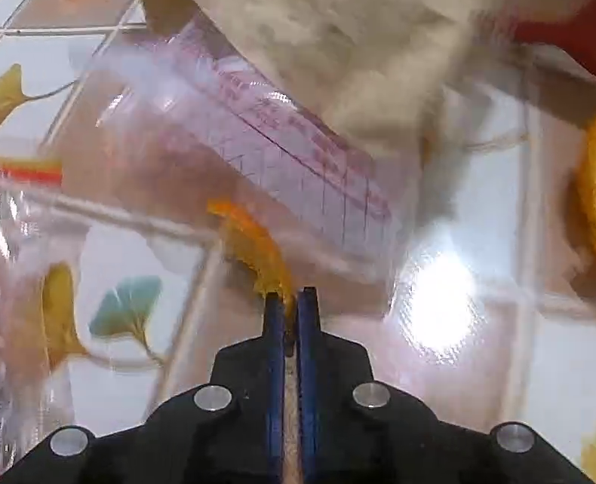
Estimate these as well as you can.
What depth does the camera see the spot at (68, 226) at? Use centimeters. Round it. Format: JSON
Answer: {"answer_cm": 17}
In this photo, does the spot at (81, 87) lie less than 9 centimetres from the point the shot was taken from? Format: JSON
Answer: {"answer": false}
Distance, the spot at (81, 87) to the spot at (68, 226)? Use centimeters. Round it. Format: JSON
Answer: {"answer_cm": 8}
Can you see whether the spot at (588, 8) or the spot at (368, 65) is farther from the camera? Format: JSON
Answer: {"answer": "spot at (588, 8)"}
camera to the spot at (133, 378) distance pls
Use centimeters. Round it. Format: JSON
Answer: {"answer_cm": 14}
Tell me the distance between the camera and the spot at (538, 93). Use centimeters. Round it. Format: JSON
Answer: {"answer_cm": 16}
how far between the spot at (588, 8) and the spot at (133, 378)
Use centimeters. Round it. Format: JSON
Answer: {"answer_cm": 21}
